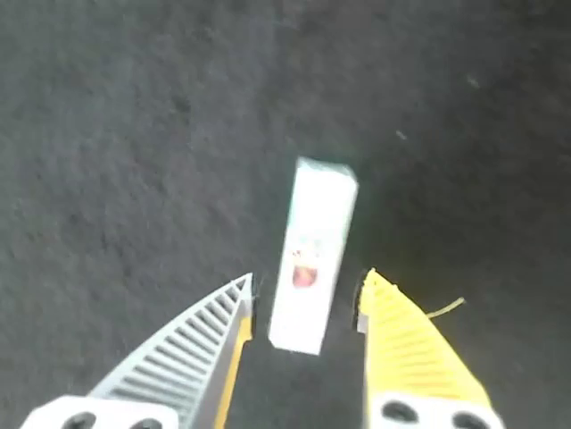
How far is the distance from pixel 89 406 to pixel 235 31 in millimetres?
121

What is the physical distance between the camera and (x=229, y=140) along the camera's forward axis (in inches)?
6.04

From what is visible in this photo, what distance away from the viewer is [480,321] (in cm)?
15.9

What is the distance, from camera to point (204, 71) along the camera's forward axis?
0.148 m

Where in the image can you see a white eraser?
(312, 251)

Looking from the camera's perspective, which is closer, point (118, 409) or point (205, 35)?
point (118, 409)

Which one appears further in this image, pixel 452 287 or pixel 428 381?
pixel 452 287

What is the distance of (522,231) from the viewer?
0.147 meters

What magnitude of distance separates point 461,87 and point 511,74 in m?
0.016

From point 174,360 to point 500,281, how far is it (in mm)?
123

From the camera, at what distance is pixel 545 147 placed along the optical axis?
5.41 inches

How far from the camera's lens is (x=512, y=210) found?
0.145 m

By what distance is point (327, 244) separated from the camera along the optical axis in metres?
0.143

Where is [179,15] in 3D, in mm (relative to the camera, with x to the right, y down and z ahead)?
(-37, -70, 143)

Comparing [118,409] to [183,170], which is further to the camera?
[183,170]

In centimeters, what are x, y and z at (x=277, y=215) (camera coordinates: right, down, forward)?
(-0.3, 0.0, 15.9)

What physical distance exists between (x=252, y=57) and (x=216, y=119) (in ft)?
0.084

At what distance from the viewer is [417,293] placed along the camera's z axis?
160mm
